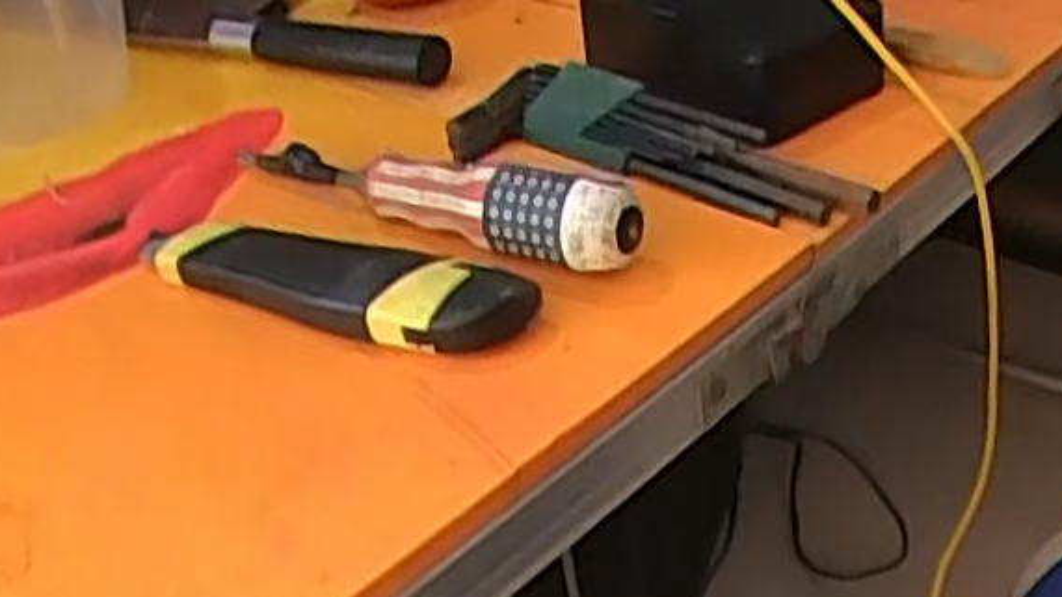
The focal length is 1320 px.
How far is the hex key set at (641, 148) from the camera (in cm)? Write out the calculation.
Opposite edges: (458, 113), (881, 198)
Actual size across the line of sight ≈ 16.8 cm
Apparent size = √((881 − 458)² + (198 − 113)²) = 431 px
Depth = focal length × actual size / apparent size = 1320 × 16.8 / 431 = 51.5 cm
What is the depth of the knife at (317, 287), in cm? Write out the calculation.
Opposite edges: (145, 246), (530, 325)
Actual size across the line of sight ≈ 13.4 cm
Apparent size = √((530 − 145)² + (325 − 246)²) = 393 px
Depth = focal length × actual size / apparent size = 1320 × 13.4 / 393 = 45.0 cm
